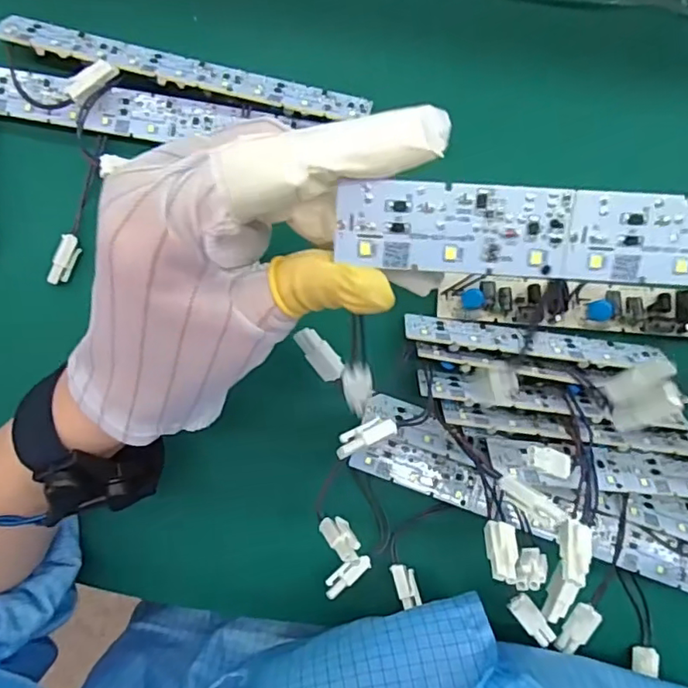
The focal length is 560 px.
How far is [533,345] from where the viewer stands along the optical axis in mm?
277

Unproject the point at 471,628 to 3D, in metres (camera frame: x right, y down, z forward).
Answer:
(0.053, 0.118, 0.230)

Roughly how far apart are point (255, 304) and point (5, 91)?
0.219 m

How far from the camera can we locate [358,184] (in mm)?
152

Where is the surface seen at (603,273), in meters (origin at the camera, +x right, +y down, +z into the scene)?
(0.073, -0.020, 0.161)

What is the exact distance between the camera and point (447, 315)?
0.291 m

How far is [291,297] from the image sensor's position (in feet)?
0.531

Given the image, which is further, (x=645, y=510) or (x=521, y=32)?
(x=521, y=32)

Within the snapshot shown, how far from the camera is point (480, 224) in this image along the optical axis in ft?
0.514

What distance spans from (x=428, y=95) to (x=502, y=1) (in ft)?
0.197

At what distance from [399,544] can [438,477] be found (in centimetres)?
4.1

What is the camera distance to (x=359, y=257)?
0.158 m

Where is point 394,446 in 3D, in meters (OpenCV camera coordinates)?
(0.026, 0.052, 0.284)

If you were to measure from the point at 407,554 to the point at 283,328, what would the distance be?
0.168 meters

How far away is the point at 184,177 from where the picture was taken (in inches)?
5.68

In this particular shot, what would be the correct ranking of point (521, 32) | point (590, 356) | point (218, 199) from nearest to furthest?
point (218, 199), point (590, 356), point (521, 32)

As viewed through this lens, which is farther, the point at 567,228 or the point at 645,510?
the point at 645,510

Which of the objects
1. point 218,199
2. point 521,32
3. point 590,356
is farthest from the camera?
point 521,32

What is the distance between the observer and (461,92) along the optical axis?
33.8cm

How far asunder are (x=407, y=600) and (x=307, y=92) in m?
0.256

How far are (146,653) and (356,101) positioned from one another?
318 millimetres

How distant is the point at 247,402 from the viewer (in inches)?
11.48
